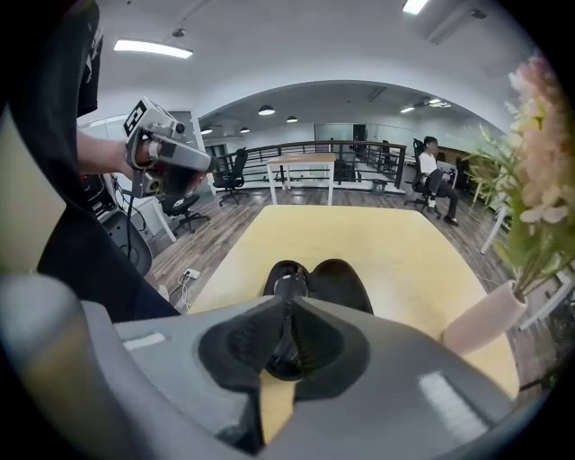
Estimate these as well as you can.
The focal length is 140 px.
**Which is at less depth: the case at (340, 284) or the spot at pixel (265, 185)?**
case at (340, 284)

**How far from the spot at pixel (234, 240) is the case at (340, 284) (meters)?**
1.68

**How much farther away does the spot at pixel (311, 180) sit than the spot at pixel (182, 234) (meters)?**
1.26

**what depth is the spot at pixel (331, 171) at
Use meters.**
1.76

